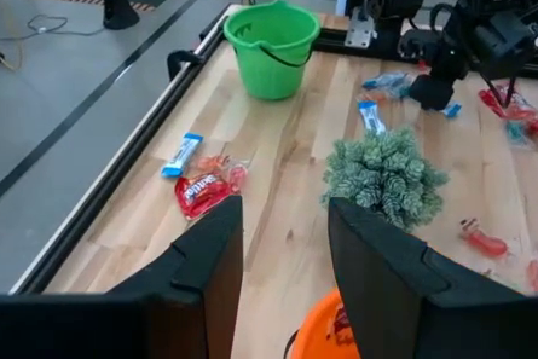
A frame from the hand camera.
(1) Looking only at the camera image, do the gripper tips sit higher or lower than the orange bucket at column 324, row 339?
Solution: In the camera image, the gripper tips appear higher than the orange bucket at column 324, row 339.
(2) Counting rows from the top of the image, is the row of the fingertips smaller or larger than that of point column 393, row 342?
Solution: The row number is smaller for the fingertips.
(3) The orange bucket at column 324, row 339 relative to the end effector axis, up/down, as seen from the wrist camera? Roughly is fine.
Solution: That's 0.23 meters down, gripper frame.
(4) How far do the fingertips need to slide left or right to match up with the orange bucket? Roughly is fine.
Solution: From here, 0.05 meters right.
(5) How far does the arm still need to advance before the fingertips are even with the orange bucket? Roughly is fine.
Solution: I'd say 0.17 meters.
